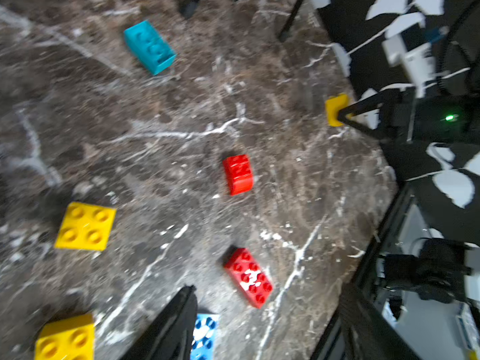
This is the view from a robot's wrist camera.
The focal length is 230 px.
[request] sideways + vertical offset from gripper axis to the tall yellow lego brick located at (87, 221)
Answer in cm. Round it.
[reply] 14 centimetres to the left, 3 centimetres down
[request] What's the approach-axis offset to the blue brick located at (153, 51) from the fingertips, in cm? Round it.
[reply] 24 centimetres
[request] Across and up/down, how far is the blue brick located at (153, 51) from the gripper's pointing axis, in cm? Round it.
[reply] 13 centimetres to the left, 8 centimetres up
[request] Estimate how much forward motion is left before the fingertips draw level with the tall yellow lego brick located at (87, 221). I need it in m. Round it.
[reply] 0.08 metres
